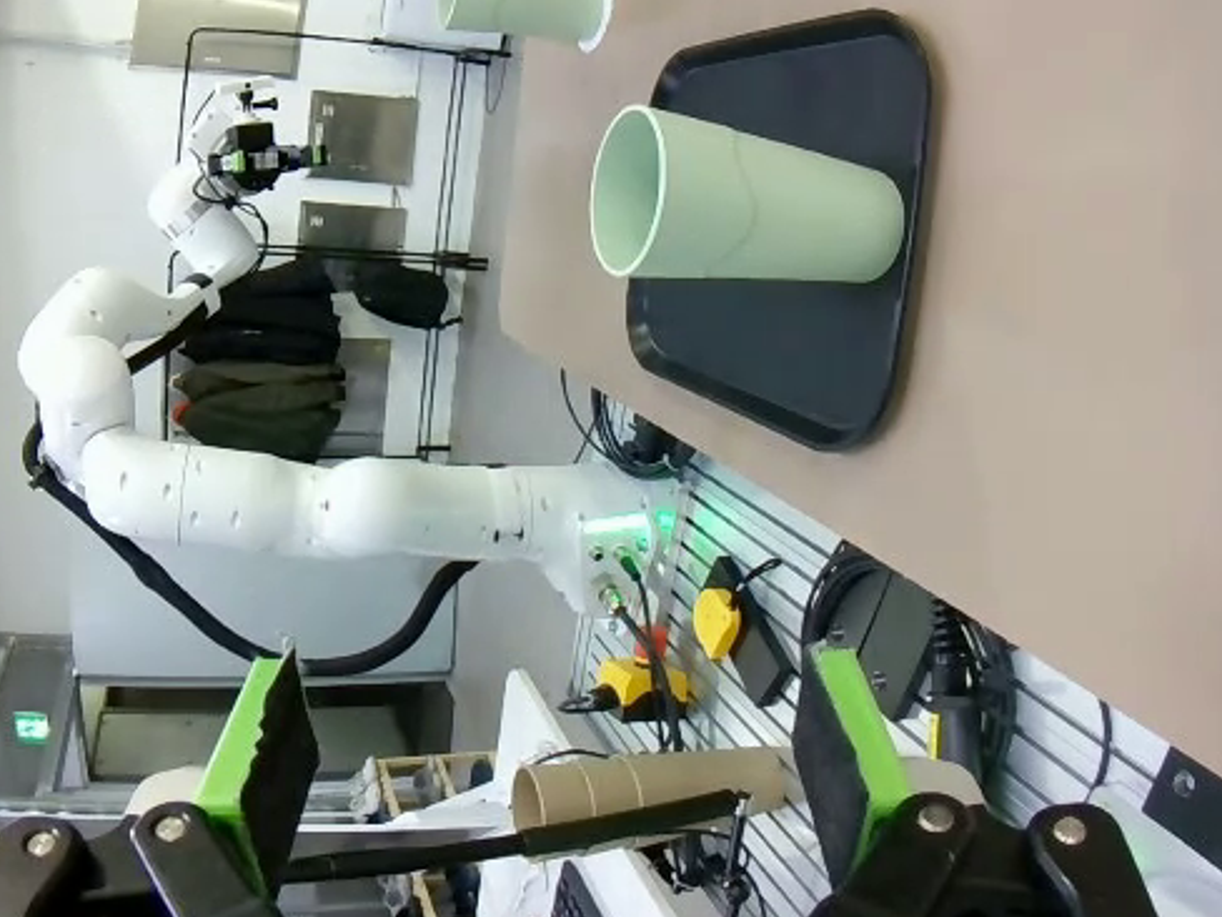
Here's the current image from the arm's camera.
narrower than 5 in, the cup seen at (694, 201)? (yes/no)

Yes

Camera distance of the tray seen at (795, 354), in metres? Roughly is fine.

0.57 m

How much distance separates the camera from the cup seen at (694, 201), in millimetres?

415 mm

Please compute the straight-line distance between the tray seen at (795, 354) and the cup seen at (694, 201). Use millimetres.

194 mm

